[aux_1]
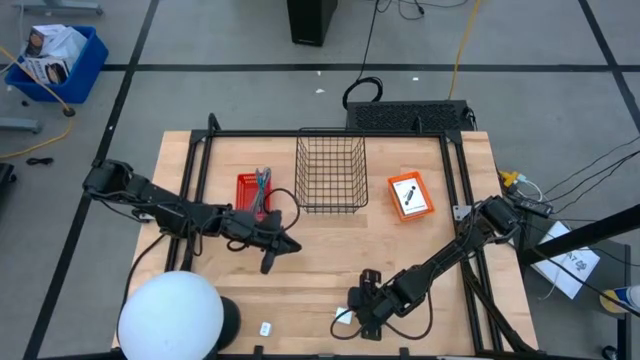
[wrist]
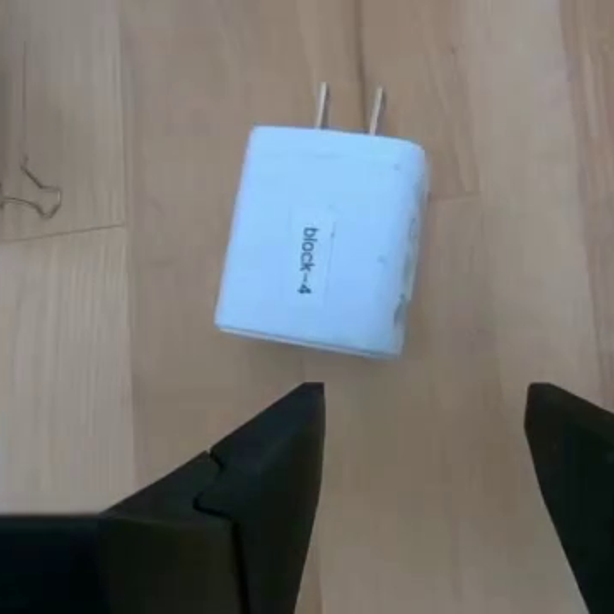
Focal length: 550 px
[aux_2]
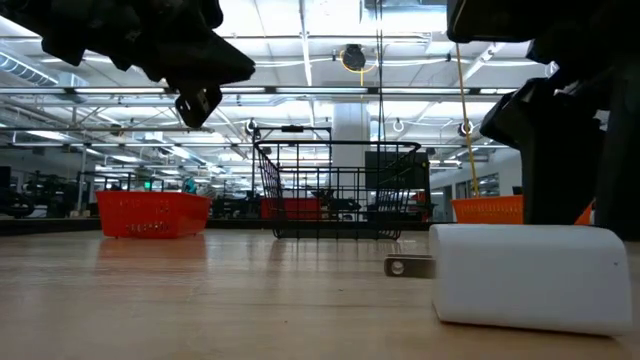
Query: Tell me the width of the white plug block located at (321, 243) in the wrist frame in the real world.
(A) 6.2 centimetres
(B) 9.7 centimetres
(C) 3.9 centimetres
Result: C
